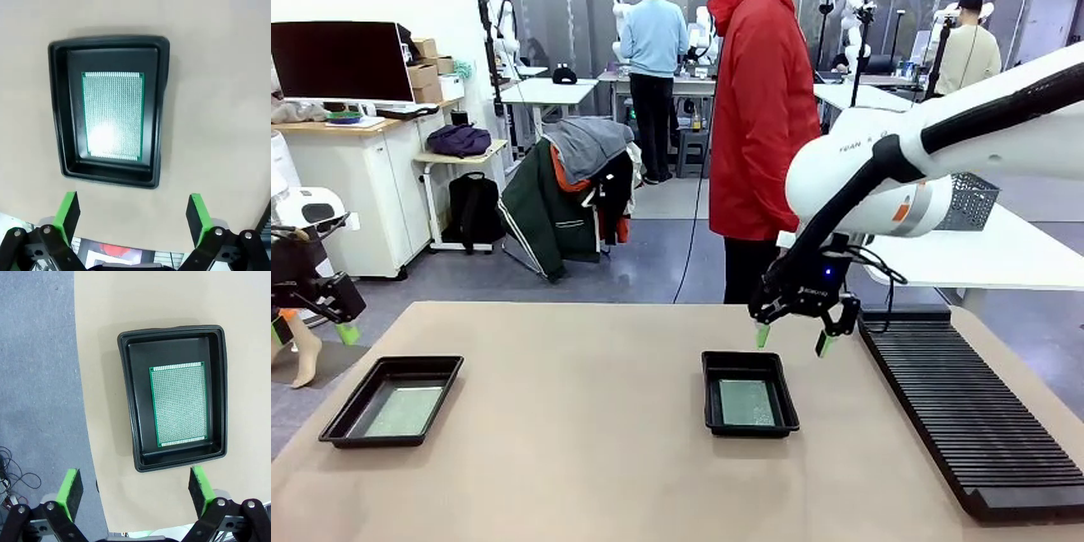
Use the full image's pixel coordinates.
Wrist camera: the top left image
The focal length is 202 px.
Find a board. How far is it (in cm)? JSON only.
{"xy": [113, 116], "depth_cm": 26.1}
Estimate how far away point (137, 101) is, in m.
0.25
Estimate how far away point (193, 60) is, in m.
0.21
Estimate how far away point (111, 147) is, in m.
0.28
